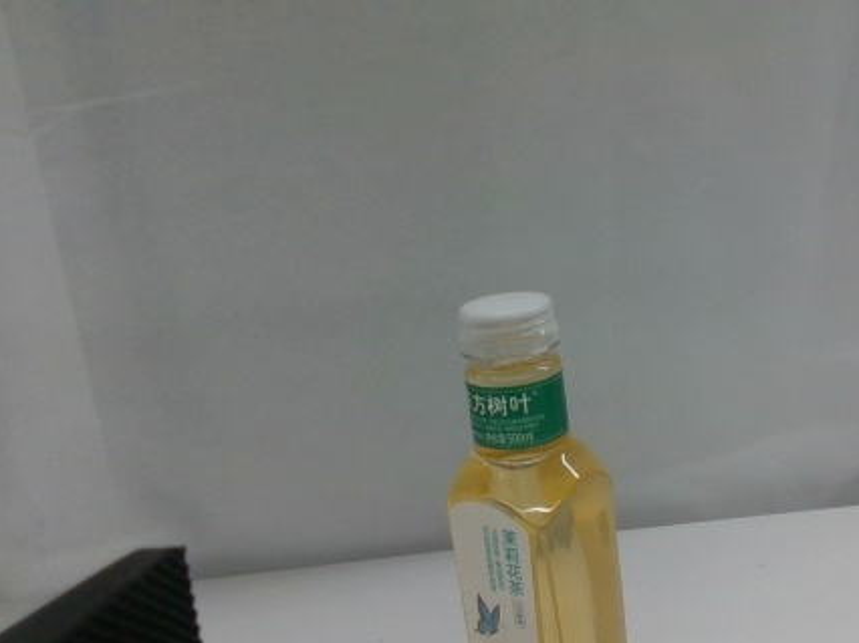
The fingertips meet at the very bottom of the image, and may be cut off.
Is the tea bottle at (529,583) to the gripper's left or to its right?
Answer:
Left.
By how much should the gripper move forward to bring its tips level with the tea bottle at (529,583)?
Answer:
I'd say 20.8 cm.
